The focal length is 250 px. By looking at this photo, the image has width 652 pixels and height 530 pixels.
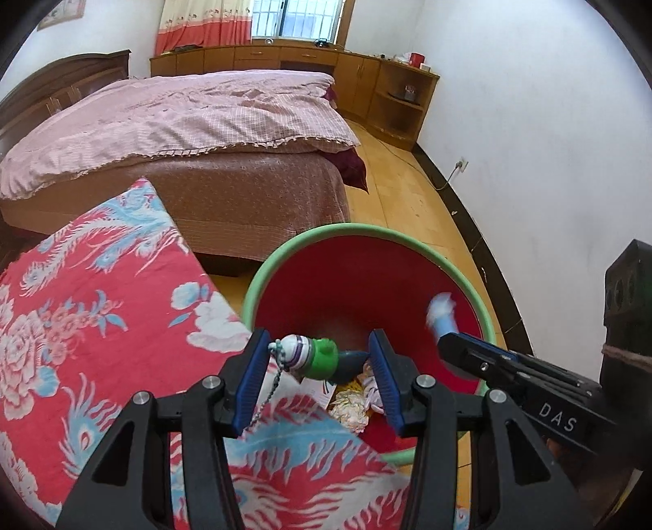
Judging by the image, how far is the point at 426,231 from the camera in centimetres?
124.3

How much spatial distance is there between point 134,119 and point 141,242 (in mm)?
899

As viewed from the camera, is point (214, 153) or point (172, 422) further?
point (214, 153)

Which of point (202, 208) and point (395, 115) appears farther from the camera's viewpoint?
point (395, 115)

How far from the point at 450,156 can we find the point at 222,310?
1.77m

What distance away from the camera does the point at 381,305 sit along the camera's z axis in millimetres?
350

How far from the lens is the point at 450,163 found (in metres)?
1.44

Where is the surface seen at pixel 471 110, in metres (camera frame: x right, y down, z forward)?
(0.938, -1.005, 1.134)

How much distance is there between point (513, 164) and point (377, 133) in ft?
5.04

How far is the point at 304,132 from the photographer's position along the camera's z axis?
52.5cm

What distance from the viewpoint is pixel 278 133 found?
525 mm

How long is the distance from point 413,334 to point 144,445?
0.35 meters

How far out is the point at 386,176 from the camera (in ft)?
5.21

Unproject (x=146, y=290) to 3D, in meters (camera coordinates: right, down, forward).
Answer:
(-0.141, 0.017, 0.164)

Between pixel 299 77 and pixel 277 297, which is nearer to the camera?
pixel 277 297

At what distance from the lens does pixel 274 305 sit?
25.6 cm

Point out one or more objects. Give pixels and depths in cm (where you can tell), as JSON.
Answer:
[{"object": "toy", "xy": [312, 357], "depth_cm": 10.9}, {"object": "bin", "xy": [285, 253], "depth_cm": 24.5}, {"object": "cloth", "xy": [102, 310]}]

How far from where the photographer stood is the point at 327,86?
4.371 ft
